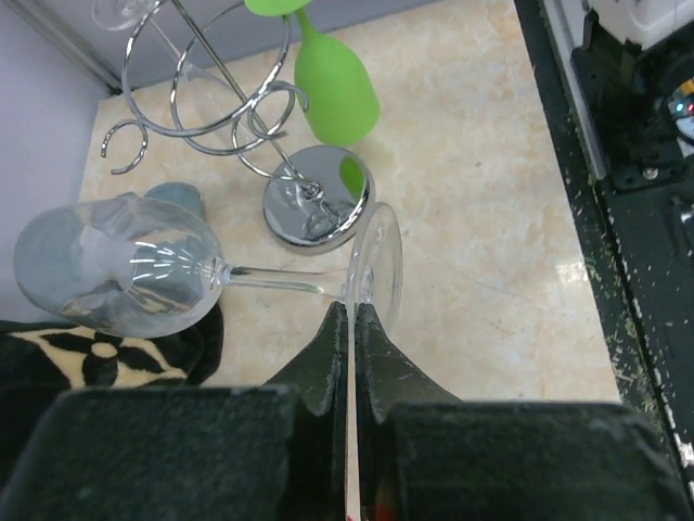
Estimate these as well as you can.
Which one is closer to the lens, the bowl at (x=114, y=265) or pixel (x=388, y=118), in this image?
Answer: bowl at (x=114, y=265)
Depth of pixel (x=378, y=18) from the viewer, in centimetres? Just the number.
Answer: 63.4
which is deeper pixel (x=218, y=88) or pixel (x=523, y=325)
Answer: pixel (x=218, y=88)
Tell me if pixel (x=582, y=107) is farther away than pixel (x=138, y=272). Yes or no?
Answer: yes
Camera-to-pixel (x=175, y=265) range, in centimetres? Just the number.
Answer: 18.6
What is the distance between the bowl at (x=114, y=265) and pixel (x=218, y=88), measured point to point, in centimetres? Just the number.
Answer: 57.7
